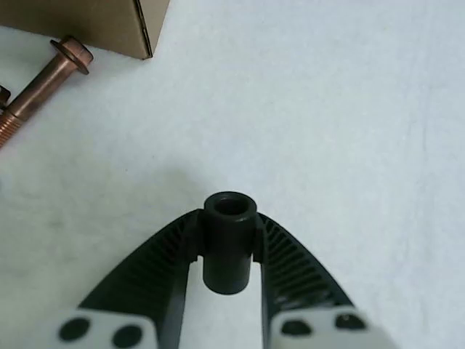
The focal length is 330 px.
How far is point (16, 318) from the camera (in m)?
0.14
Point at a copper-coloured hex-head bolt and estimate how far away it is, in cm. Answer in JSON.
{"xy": [73, 57], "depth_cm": 15.7}
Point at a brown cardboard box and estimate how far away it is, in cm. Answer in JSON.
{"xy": [125, 27], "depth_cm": 15.4}
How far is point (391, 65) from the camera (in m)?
0.20
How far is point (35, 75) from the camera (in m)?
0.17
